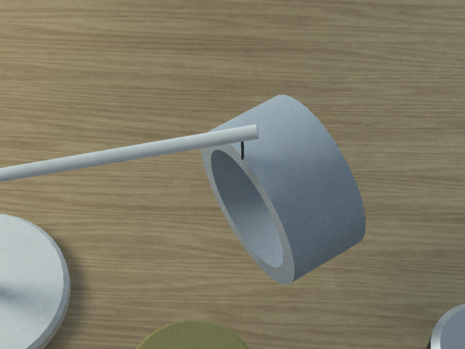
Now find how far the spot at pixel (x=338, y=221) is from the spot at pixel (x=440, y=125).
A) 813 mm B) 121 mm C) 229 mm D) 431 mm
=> C
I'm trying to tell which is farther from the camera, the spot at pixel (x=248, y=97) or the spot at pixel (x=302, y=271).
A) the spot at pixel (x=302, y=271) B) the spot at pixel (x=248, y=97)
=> B
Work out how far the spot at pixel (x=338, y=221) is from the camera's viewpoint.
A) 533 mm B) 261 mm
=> A
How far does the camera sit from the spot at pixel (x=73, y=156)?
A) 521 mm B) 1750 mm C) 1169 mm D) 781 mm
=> A
